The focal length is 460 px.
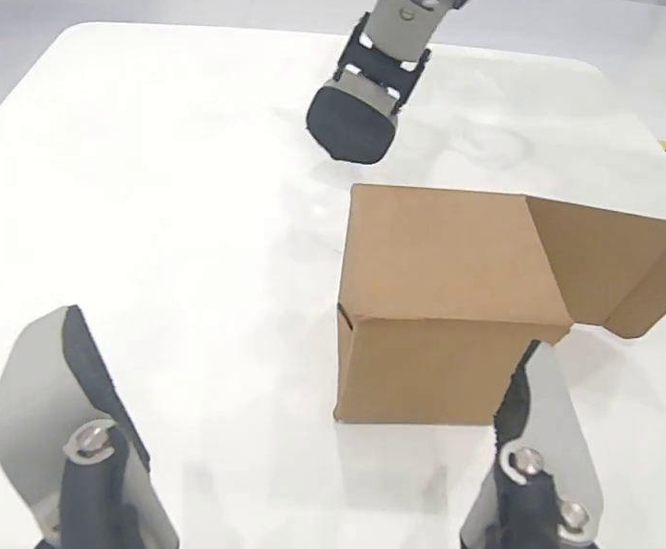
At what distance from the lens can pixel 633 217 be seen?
0.215 m

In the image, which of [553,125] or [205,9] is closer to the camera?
[553,125]

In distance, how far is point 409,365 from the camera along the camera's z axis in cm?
18.7

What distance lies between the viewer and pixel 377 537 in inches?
7.29

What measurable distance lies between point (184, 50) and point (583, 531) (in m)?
0.527

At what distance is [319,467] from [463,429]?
75 millimetres

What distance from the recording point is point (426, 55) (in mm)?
291

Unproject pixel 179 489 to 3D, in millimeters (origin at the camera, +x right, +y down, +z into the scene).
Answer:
(-68, 95, 191)

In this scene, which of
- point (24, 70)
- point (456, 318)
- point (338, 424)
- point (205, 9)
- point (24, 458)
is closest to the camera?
point (24, 458)

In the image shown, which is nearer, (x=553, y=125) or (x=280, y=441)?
(x=280, y=441)

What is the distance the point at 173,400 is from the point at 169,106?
0.286 metres

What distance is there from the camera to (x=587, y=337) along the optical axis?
0.273 meters

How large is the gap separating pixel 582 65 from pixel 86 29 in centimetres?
54.7

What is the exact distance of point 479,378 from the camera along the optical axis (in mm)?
195

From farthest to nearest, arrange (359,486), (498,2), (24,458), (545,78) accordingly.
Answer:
(498,2), (545,78), (359,486), (24,458)

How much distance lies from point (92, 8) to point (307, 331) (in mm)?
2560

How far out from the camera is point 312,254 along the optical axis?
30.1cm

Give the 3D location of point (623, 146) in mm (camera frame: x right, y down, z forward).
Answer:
(262, -116, 431)

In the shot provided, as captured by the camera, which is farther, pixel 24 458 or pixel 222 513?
pixel 222 513

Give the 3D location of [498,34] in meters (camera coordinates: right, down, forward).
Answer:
(0.732, -1.059, 2.159)

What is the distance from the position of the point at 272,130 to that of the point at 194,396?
0.249 m

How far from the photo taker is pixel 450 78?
48.8 centimetres

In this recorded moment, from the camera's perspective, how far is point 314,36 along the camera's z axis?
0.527 meters
